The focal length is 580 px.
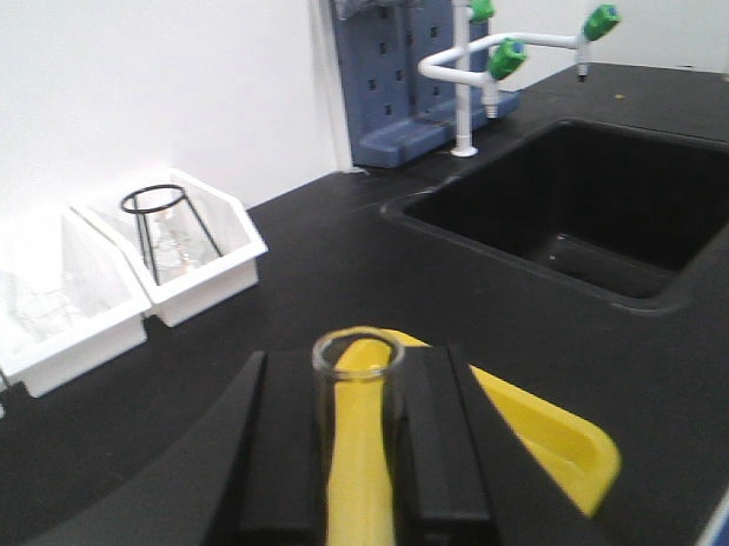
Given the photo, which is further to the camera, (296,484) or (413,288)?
(413,288)

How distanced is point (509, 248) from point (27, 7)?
892mm

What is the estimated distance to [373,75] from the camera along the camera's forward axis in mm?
1042

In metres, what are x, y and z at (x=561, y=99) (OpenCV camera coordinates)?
(0.438, -0.387, 1.290)

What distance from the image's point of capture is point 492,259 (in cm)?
77.3

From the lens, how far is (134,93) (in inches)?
31.37

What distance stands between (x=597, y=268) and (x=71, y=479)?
98.7 centimetres

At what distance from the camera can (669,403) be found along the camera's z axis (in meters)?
0.541

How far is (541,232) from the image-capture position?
4.076 feet

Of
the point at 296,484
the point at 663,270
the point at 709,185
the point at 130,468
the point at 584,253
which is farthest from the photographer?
the point at 584,253

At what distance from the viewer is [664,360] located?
58.5 cm

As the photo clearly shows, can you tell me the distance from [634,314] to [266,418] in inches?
24.54

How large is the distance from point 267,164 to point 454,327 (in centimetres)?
49.0

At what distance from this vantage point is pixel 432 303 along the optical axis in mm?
705

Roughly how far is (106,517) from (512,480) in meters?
0.055

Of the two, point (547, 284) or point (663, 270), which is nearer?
point (547, 284)

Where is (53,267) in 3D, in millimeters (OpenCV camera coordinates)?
(-421, -7, 787)

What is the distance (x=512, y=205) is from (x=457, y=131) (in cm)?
18.9

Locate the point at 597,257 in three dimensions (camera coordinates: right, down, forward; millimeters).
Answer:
(479, -33, 1207)

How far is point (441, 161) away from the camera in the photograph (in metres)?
1.071

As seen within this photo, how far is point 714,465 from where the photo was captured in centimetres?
48.4

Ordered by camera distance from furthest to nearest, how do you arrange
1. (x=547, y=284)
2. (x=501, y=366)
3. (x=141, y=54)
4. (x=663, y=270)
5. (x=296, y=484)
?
1. (x=663, y=270)
2. (x=141, y=54)
3. (x=547, y=284)
4. (x=501, y=366)
5. (x=296, y=484)

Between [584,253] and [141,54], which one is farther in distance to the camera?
[584,253]
